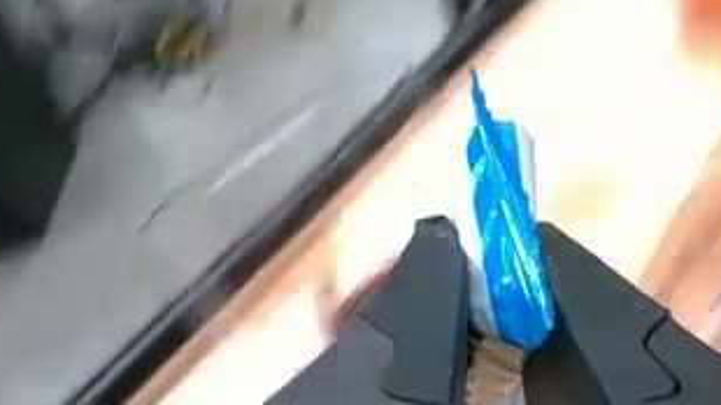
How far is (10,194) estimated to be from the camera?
7.384ft

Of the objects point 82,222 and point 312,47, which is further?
point 312,47

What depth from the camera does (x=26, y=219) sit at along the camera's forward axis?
7.521 ft

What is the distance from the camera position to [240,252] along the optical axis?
18.98 inches

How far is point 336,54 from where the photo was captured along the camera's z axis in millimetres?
2711

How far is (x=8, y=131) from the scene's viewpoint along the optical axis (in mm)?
2341

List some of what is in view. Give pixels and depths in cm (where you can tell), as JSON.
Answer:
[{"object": "blue-and-white candy", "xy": [498, 238], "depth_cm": 8.9}, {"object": "bar", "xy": [496, 173]}]

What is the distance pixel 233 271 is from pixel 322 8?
8.955ft

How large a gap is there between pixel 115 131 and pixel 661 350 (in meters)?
2.913

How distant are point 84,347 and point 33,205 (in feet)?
2.137

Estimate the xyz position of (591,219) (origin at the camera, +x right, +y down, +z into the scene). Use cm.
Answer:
(13.1, 1.0, 41.9)

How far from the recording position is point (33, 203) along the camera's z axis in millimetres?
2375

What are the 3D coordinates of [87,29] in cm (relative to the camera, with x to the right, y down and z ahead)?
(-124.9, -80.2, 349.4)

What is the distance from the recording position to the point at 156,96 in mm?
2924

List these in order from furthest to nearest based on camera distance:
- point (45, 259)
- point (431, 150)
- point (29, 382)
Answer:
point (45, 259) → point (29, 382) → point (431, 150)

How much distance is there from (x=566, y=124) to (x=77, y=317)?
178.1cm

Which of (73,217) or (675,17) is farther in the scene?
(73,217)

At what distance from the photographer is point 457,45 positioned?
58.5 cm
